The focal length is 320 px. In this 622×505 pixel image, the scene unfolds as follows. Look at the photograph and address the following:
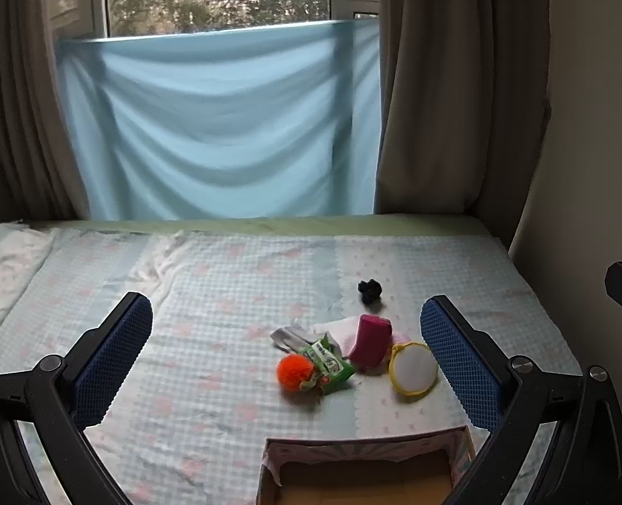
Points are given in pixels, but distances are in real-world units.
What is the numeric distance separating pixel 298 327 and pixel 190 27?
1.012m

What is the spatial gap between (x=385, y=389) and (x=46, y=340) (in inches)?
32.11

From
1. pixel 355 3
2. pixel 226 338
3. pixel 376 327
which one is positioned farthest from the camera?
pixel 355 3

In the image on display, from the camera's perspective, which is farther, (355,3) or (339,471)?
(355,3)

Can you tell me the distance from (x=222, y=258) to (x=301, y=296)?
0.846 feet

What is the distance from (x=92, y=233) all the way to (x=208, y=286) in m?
0.538

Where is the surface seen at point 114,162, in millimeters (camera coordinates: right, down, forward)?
(-806, -349, 1095)

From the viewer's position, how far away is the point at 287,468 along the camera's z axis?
45.2 centimetres

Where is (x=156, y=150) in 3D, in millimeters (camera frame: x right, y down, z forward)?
(-592, -381, 1081)

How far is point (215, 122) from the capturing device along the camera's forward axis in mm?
1035

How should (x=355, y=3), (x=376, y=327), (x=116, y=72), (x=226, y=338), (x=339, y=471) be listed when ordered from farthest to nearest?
(x=116, y=72), (x=355, y=3), (x=226, y=338), (x=376, y=327), (x=339, y=471)

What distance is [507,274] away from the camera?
79.9 cm

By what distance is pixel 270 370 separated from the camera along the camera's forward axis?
621 mm

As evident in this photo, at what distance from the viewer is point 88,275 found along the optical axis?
0.797m

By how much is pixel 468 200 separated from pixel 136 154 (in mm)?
1262

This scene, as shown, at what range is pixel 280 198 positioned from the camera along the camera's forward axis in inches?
48.71

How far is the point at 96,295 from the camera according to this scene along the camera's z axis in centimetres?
73.7

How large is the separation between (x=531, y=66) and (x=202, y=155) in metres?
1.204

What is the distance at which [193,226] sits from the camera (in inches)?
38.96

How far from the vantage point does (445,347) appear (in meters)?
0.103

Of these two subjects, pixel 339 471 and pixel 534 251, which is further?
pixel 534 251

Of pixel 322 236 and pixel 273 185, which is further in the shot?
pixel 273 185

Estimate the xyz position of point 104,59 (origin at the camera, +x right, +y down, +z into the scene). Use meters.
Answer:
(-0.761, -0.684, 0.832)
